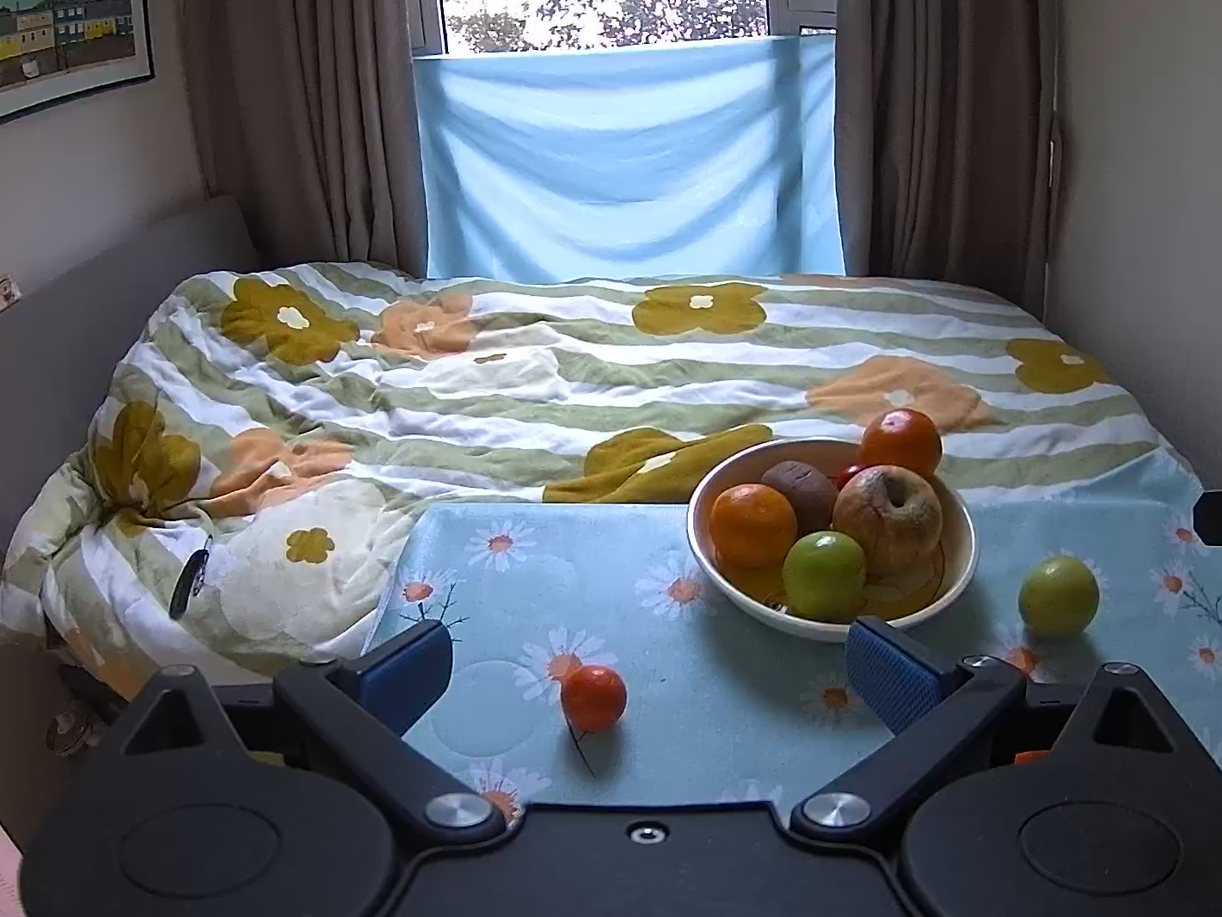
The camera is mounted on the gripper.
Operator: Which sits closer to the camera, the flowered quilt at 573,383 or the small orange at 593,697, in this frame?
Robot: small orange
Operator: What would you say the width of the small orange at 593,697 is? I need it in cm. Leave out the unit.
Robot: 3.5
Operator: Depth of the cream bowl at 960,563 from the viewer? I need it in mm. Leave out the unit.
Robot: 387
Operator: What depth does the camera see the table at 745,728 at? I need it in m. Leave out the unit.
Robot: 0.334
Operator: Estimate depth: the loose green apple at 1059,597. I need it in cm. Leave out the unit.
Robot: 33.4
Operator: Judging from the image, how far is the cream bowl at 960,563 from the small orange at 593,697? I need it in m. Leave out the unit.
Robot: 0.250
